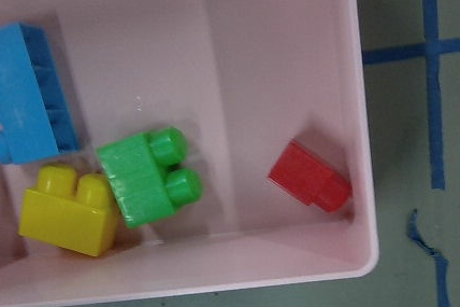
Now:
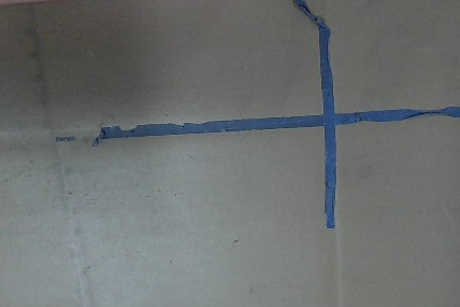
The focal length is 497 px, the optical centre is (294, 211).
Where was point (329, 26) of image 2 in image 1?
[447, 257]
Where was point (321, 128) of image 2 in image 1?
out of view
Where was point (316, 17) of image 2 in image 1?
[432, 249]
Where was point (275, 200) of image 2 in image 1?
out of view
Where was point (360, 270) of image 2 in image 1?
out of view
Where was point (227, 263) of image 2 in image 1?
out of view
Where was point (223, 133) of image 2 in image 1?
out of view
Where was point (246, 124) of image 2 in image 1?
out of view
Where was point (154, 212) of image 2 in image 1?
out of view
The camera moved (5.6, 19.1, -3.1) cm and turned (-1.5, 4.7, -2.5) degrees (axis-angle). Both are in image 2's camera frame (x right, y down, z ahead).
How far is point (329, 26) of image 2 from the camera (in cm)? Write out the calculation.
In image 1: (447, 257)
Lens distortion: small
With the camera's turn undone = (447, 257) rotated by (1.5, -4.7, 2.5) degrees = (401, 249)
Disparity in y = 249 - 26 = 223 px
Pixels from centre = 249 - 211 = 38 px
Depth = (focal length * move down - pixels from centre * move ahead) / disparity = (497 * 19.1 - 38 * (-3.1)) / 223 = (9492.7 - (-117.8)) / 223 = 9610.5 / 223 = 43.1 cm
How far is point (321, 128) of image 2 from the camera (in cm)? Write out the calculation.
In image 1: out of view, so can't triangulate
Depth: about 45.5 cm
